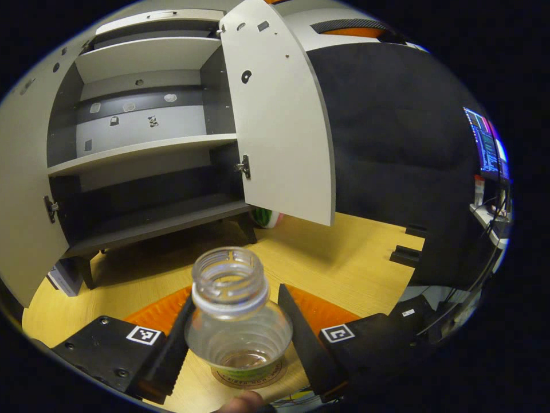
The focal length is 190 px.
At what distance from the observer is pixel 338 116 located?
2.854ft

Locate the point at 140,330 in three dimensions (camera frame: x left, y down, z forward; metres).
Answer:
(0.061, 0.070, 0.051)

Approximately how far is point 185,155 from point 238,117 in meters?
0.295

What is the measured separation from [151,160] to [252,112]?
39.3 centimetres

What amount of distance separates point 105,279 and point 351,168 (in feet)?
3.825

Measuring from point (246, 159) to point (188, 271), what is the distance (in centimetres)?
32.1

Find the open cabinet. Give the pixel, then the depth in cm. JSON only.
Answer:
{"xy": [141, 149], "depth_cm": 26.8}

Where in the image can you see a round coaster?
(260, 384)

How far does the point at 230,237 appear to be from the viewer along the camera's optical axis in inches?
20.87

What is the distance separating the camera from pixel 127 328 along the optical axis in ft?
0.155

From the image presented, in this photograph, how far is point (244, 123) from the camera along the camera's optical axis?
1.206ft

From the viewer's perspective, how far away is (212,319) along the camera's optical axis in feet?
0.275

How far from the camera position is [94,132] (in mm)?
329

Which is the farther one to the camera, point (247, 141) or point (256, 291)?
point (247, 141)

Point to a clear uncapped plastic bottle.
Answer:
[239,312]

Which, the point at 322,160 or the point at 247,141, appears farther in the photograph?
the point at 247,141

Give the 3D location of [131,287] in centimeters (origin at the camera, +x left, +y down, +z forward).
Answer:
(30.1, 20.6, 27.0)

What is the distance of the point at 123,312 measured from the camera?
194mm

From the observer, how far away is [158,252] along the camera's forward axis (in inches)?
16.95

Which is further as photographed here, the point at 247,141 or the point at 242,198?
the point at 242,198
